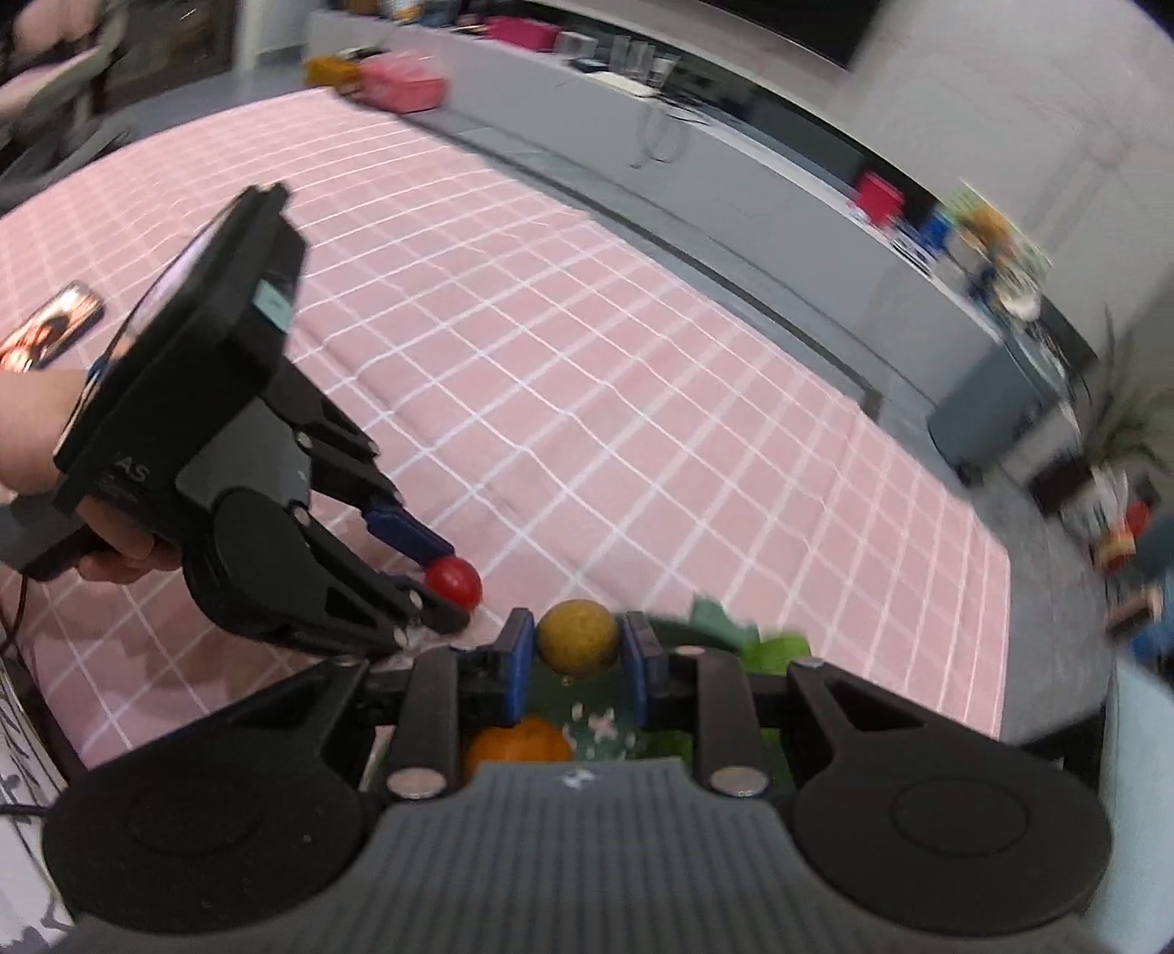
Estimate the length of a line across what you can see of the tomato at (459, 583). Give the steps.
Physical span ≈ 2.9 cm
Opposite edges: (430, 566), (482, 596)
Span in pixels = √((482 - 430)² + (596 - 566)²) = 60 px
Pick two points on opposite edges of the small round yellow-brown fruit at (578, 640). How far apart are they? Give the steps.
Physical span ≈ 2.1 cm
Opposite edges: (578, 599), (578, 676)
Span in pixels = 676 - 599 = 77 px
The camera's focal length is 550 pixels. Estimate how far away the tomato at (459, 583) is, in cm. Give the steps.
Distance from the camera = focal length · physical span / span in pixels = 550 · 2.9 / 60 = 26.6 cm
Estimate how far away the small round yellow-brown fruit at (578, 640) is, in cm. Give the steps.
Distance from the camera = focal length · physical span / span in pixels = 550 · 2.1 / 77 = 15.0 cm
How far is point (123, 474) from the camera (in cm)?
10.5
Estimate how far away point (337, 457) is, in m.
0.21
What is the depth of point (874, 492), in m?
0.43
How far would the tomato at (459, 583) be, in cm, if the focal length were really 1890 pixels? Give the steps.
Distance from the camera = focal length · physical span / span in pixels = 1890 · 2.9 / 60 = 91.3 cm
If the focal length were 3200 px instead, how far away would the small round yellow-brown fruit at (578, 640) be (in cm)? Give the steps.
Distance from the camera = focal length · physical span / span in pixels = 3200 · 2.1 / 77 = 87.3 cm
